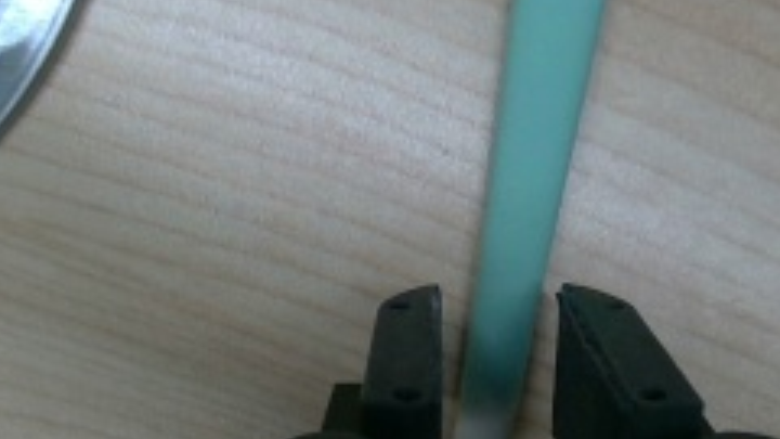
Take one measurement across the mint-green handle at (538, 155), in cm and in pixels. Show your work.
Real size ≈ 1.2 cm
Edges: (493, 148), (567, 160)
Size in the image = √((567 - 493)² + (160 - 148)²) = 75 px
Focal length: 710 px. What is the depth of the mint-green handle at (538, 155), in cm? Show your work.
Depth = focal length × real size / size in the image = 710 × 1.2 / 75 = 11.4 cm
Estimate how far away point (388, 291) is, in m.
0.12
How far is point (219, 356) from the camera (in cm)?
11.8
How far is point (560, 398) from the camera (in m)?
0.09
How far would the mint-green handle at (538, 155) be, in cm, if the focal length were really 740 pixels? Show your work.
Depth = focal length × real size / size in the image = 740 × 1.2 / 75 = 11.8 cm
